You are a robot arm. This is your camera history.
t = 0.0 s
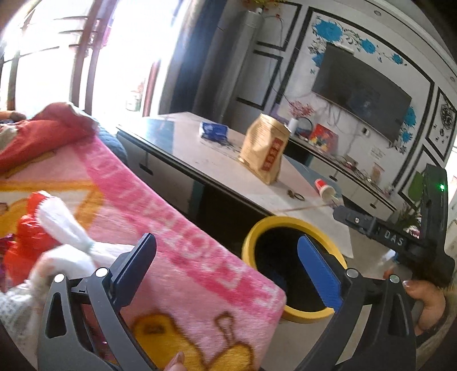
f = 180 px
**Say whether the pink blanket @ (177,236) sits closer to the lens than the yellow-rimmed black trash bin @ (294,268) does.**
yes

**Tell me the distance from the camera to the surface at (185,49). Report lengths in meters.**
roughly 1.260 m

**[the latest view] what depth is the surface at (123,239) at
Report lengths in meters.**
roughly 0.194 m

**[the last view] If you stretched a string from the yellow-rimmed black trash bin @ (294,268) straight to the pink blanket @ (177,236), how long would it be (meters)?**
roughly 0.389 m

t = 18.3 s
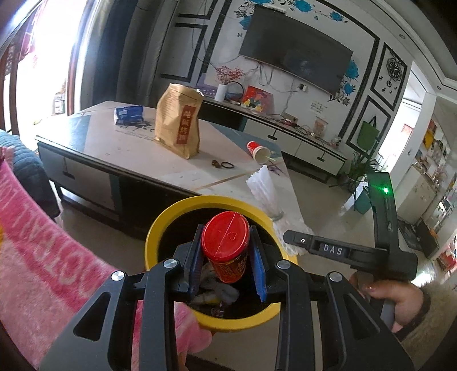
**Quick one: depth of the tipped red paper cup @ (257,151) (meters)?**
roughly 0.748 m

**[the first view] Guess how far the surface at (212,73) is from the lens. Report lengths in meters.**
roughly 1.814 m

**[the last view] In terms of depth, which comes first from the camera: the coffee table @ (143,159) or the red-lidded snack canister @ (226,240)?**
the red-lidded snack canister

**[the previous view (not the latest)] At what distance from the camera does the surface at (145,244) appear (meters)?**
roughly 0.095 m

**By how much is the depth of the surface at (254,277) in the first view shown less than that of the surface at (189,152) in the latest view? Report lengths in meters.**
0.414 m

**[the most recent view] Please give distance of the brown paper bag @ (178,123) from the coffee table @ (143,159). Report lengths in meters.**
roughly 0.176 m

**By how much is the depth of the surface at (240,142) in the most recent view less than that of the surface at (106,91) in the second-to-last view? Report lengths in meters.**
0.822 m

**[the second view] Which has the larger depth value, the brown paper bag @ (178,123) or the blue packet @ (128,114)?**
the blue packet

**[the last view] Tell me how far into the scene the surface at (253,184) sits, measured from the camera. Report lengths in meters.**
roughly 0.227 m

